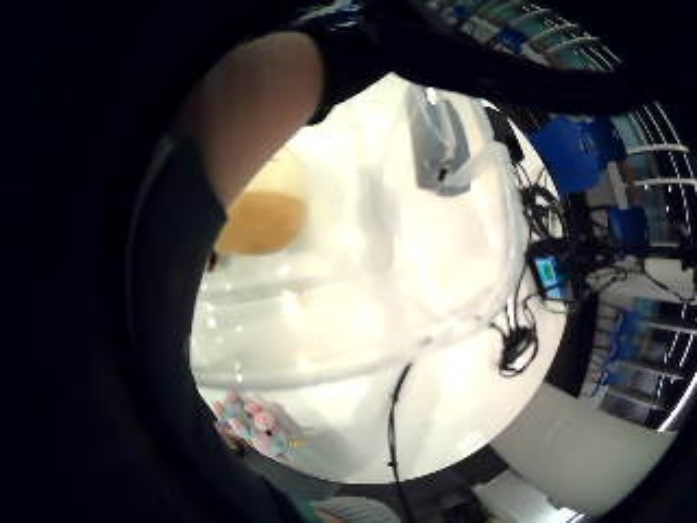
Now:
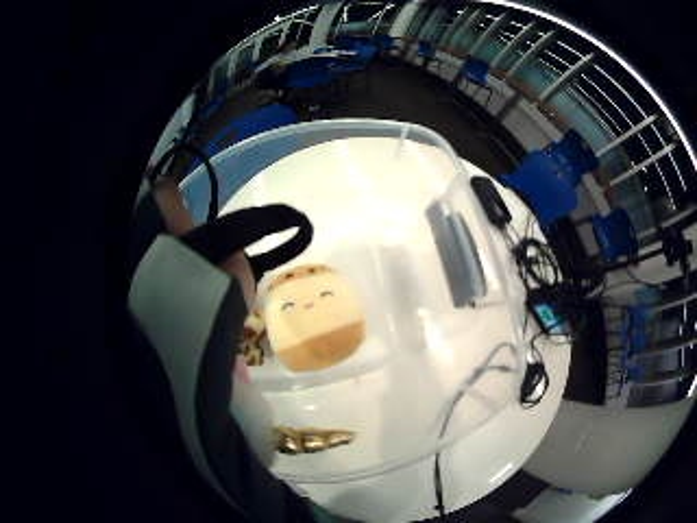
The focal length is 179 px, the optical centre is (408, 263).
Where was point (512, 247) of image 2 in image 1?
[520, 187]
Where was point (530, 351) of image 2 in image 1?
[521, 312]
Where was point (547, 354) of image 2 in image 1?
[540, 319]
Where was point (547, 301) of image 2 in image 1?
[551, 254]
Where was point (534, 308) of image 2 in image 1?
[535, 261]
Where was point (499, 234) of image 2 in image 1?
[506, 169]
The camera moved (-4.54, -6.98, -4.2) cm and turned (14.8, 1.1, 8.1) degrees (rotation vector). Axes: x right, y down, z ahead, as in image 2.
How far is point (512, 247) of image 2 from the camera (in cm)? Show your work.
Same point in image 1: (520, 187)
Lens distortion: too large to triangulate
Depth: about 39.7 cm
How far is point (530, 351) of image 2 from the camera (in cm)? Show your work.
Same point in image 1: (521, 312)
Lens distortion: too large to triangulate
Depth: about 33.2 cm
